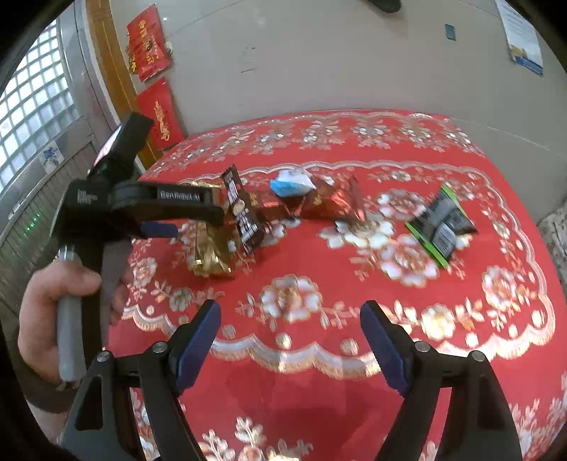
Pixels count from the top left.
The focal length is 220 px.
The surface at (148, 335) and the surface at (438, 238) sit about 29.6 cm from each other.
For the surface at (148, 335) versus the surface at (194, 332), closer to the camera is the surface at (194, 332).
The range offset of the surface at (278, 92) beyond the surface at (438, 238) is 33.2 cm.
Of the surface at (178, 317) and the surface at (458, 310), the camera is closer to the surface at (458, 310).
The camera sees the surface at (252, 230) at a depth of 19.3 cm.
